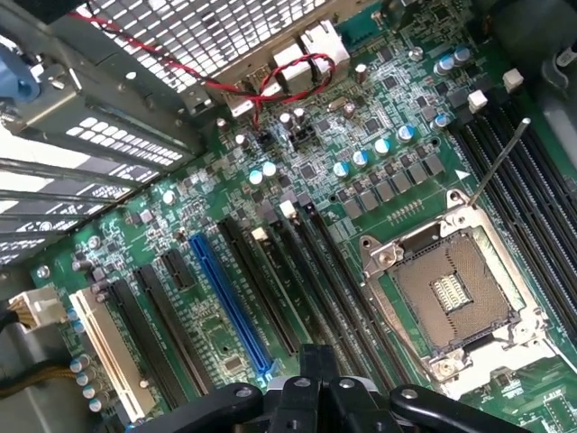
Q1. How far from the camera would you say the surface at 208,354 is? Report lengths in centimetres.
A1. Maybe 22.1 cm.

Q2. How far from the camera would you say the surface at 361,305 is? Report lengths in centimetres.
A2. Maybe 20.5 cm.

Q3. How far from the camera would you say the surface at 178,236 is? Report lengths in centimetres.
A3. Maybe 21.9 cm.

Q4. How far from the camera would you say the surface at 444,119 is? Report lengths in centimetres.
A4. Maybe 19.5 cm.

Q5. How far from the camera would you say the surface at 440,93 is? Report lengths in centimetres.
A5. Maybe 20.3 cm.

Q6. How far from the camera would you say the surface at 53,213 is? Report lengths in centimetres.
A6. Maybe 19.2 cm.

